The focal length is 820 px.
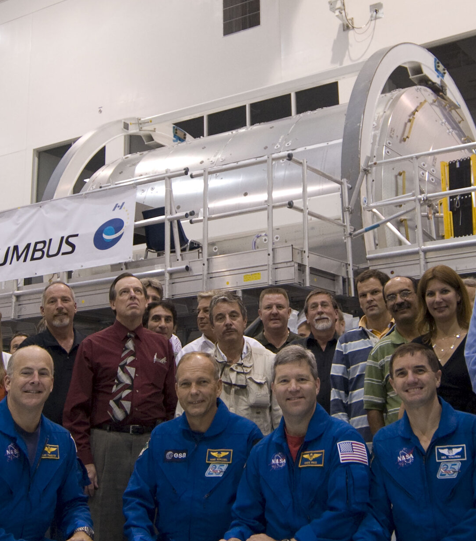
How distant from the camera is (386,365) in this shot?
15.5ft

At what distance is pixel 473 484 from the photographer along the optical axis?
385 cm

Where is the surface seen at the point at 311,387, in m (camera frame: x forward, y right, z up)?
(4.08, 0.35, -0.56)

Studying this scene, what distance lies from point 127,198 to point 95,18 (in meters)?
9.54

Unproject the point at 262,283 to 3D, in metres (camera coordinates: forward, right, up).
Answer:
(7.87, 0.23, -0.12)

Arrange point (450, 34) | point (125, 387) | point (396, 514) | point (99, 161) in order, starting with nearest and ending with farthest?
point (396, 514) < point (125, 387) < point (450, 34) < point (99, 161)

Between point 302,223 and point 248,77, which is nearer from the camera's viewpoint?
point 302,223

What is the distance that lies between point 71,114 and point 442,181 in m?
9.47

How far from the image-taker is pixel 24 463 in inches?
161

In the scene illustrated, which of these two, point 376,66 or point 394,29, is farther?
point 394,29

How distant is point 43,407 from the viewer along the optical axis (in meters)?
5.18

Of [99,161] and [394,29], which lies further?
[99,161]

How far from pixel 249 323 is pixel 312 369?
4.88 meters

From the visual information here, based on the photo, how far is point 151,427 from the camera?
16.9 feet

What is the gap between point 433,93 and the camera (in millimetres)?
10955

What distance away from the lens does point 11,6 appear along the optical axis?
1818cm

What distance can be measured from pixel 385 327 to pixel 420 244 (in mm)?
2416

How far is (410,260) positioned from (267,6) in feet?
26.6

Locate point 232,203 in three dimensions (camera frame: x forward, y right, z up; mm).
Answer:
(9929, -66, 811)

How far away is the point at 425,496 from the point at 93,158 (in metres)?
12.7

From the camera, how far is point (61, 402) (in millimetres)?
5414

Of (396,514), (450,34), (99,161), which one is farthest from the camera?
(99,161)

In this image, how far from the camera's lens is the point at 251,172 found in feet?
33.0
